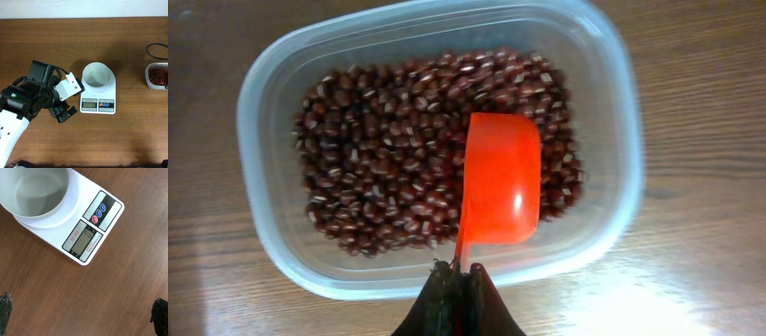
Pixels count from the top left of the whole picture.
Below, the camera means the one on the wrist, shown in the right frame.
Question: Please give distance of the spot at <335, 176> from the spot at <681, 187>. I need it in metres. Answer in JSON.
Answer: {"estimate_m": 0.203}

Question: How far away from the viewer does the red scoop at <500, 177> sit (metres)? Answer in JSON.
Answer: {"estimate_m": 0.113}

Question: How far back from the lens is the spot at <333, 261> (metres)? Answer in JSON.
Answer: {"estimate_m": 0.138}

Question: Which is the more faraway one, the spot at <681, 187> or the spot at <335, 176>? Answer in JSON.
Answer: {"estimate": "spot at <681, 187>"}

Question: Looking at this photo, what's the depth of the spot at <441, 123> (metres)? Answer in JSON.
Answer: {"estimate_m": 0.145}

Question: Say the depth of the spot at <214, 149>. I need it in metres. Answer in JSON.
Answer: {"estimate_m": 0.204}

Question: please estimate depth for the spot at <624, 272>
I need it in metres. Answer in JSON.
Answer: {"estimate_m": 0.193}

